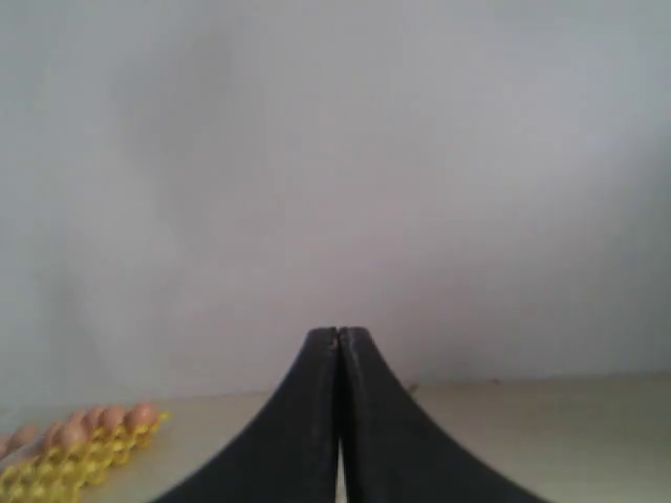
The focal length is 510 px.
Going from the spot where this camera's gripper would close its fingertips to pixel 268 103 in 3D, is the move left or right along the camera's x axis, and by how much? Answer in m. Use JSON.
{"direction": "left", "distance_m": 0.094}

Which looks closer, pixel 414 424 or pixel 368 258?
pixel 414 424

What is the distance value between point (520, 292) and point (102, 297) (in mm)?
655

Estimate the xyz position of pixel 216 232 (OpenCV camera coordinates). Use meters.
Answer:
(-0.180, 0.006, 0.793)

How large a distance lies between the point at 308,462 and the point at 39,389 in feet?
3.32

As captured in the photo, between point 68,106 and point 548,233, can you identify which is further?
point 68,106

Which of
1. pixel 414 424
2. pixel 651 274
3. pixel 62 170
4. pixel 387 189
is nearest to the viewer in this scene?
pixel 414 424

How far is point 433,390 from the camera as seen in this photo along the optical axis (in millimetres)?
755

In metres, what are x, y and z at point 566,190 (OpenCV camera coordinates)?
(0.271, -0.044, 0.604)

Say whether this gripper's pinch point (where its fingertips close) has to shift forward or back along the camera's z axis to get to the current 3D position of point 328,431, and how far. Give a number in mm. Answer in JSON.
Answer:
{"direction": "back", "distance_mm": 42}

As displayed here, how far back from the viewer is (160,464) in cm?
63.6

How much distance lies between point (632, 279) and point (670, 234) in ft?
0.21

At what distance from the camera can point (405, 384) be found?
0.79m

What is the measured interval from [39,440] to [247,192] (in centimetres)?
40.9

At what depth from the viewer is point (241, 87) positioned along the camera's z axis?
2.438ft

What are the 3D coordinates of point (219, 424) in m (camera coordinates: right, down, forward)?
(-0.155, 0.267, 0.705)

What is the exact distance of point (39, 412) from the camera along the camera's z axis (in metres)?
0.91

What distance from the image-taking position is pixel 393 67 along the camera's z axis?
2.152 feet

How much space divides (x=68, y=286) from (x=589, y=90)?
0.81m

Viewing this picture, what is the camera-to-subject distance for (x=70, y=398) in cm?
89.8

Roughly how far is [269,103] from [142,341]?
1.460 feet

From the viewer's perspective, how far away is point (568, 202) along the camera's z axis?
607mm

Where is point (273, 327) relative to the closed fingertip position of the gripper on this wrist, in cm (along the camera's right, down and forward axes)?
(-9.7, 12.4, 69.0)

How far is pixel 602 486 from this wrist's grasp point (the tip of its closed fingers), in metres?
0.46

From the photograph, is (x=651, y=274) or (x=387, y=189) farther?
(x=387, y=189)

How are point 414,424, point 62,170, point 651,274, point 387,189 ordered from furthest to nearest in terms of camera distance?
point 62,170 → point 387,189 → point 651,274 → point 414,424

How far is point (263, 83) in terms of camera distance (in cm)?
73.0
